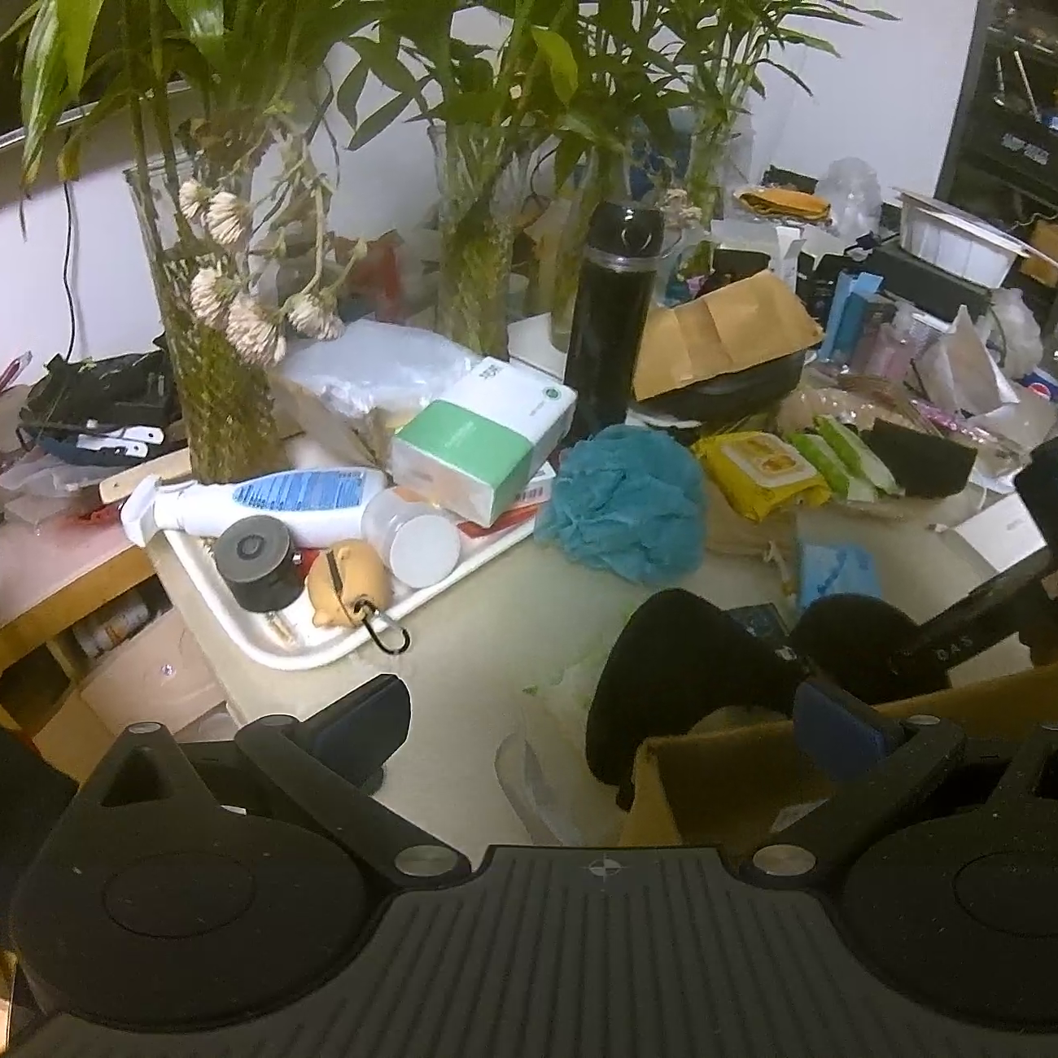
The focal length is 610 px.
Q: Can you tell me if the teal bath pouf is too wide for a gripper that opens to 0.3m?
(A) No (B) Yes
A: (A)
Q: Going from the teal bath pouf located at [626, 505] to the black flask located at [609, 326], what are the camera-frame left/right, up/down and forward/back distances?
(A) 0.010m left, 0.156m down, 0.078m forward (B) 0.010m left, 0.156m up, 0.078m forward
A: (B)
